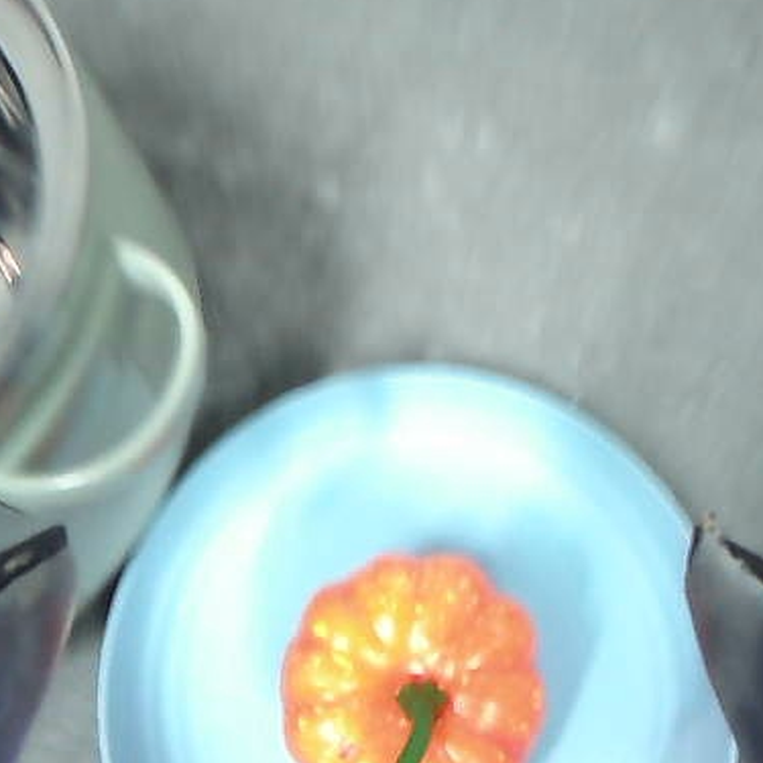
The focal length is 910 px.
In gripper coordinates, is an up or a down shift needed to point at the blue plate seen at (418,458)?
down
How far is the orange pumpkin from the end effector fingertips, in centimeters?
13.8 cm
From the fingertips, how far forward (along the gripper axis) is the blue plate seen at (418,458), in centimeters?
18.8 cm
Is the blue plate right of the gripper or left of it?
right
